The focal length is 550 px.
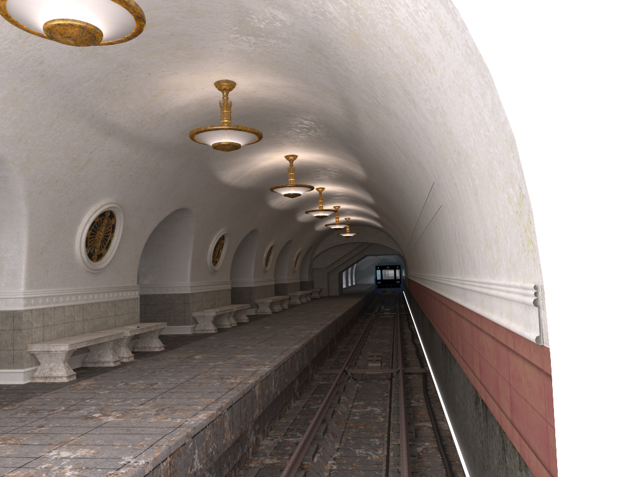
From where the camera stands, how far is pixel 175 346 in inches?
423

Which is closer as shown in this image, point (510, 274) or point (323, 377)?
point (510, 274)

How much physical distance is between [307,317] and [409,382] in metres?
6.07

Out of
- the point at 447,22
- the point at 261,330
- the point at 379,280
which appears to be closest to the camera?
the point at 447,22

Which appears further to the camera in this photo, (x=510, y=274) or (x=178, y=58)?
(x=178, y=58)

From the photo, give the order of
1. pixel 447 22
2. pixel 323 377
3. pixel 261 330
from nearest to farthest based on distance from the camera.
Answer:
1. pixel 447 22
2. pixel 323 377
3. pixel 261 330

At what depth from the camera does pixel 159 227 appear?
13.0m

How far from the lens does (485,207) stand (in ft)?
11.2

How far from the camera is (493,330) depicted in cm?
367

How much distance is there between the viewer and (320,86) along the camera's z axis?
22.7 feet

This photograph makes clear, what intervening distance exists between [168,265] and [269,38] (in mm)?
8590

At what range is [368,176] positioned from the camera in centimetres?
1228

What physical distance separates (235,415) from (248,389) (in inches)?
22.0

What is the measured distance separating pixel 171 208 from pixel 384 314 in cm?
2152

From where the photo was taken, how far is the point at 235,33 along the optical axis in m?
6.00

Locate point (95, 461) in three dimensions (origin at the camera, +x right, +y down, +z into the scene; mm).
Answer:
(-1633, 1633, 4039)

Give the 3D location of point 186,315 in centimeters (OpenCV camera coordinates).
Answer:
(-318, 187, 1329)

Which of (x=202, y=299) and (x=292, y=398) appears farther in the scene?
(x=202, y=299)

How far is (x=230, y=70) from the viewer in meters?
7.19

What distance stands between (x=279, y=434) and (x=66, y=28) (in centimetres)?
621

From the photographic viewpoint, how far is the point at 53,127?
6.79 metres

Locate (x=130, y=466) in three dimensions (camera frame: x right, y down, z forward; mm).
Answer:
(-1328, 1613, 3893)

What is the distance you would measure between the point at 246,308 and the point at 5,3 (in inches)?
508
